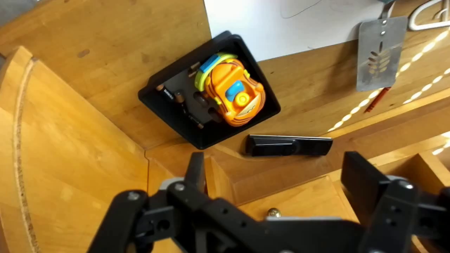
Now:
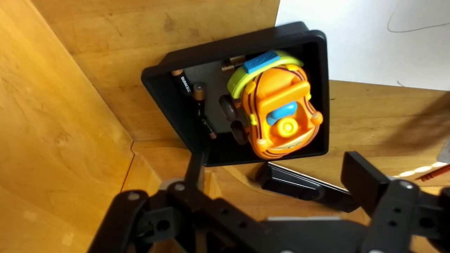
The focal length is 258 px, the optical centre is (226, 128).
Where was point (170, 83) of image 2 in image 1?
[157, 96]
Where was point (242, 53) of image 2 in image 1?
[196, 61]
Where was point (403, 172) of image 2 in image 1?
[352, 109]
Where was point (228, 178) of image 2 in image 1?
[225, 157]
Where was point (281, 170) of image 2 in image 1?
[261, 138]
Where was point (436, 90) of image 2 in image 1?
[336, 44]
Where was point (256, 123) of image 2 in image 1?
[220, 102]
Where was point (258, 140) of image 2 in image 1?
[226, 113]
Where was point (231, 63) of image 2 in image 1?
[193, 70]
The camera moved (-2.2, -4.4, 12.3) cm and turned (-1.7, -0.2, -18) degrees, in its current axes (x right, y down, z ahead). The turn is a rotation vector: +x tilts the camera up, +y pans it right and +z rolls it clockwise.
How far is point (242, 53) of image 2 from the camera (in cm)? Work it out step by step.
In image 1: (196, 61)
Lens distortion: small
Corrected for the turn = (196, 61) rotated by (1.7, 0.2, 18) degrees = (220, 47)
Shift in x = 220 - 242 = -22 px
Pixels from centre = 220 - 226 = -6 px
Depth = (focal length × move right - pixels from centre × move ahead) / shift = (258 × (-2.2) - (-6) × 12.3) / (-22) = (-567.6 - (-73.8)) / (-22) = -493.8 / (-22) = 22.4 cm
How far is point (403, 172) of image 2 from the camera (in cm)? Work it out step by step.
In image 1: (352, 109)
Lens distortion: small
Corrected for the turn = (352, 109) rotated by (1.7, 0.2, 18) degrees = (354, 142)
Shift in x = 354 - 403 = -49 px
Pixels from centre = 354 - 226 = 128 px
Depth = (focal length × move right - pixels from centre × move ahead) / shift = (258 × (-2.2) - 128 × 12.3) / (-49) = (-567.6 - 1574.4) / (-49) = -2142 / (-49) = 43.7 cm
